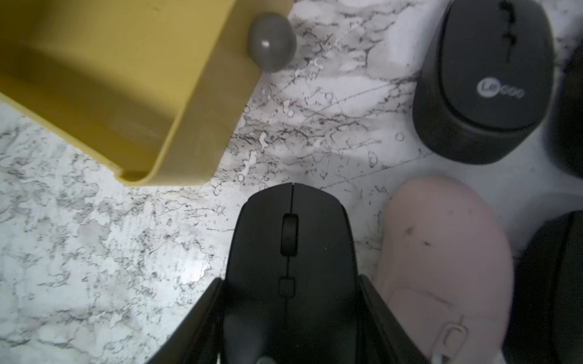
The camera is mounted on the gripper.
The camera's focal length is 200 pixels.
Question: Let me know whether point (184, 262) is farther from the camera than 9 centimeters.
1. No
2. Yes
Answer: 2

